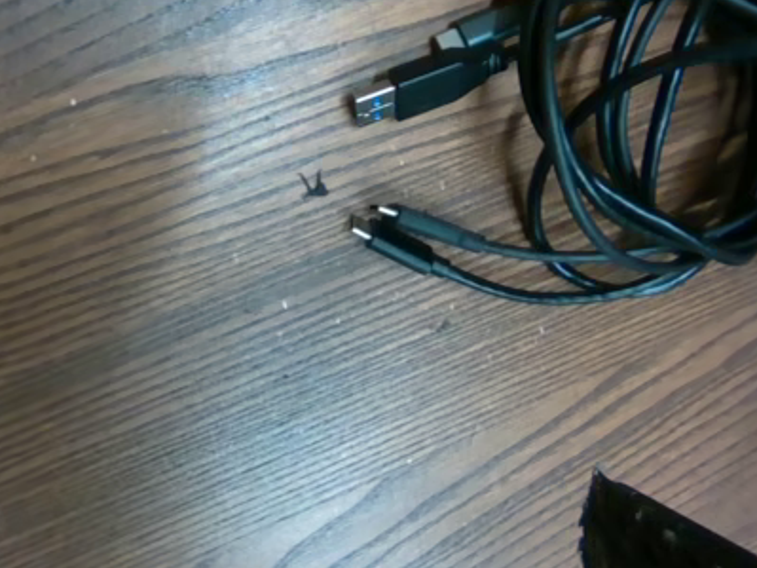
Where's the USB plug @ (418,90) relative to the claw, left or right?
right
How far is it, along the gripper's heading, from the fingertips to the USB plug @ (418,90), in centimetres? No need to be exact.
12 cm
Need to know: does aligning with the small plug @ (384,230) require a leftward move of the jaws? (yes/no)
no
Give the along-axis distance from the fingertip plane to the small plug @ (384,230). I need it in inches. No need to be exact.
4 in
